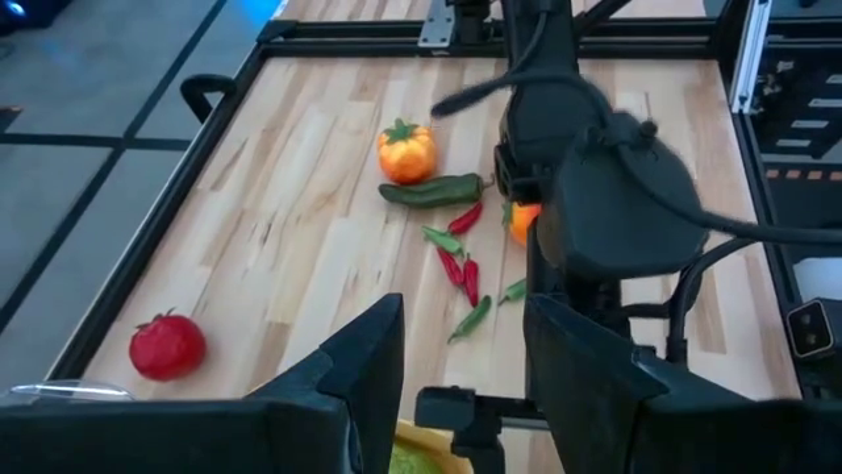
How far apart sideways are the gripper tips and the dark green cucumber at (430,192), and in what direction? Around 0.2 in to the left.
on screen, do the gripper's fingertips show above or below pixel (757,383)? The gripper's fingertips appear above pixel (757,383) in the image.
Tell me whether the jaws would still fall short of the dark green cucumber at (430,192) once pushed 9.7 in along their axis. Yep.
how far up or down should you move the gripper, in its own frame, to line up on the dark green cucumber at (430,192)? You'd move 2.6 in down.
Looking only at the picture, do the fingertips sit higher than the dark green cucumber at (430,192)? Nope.
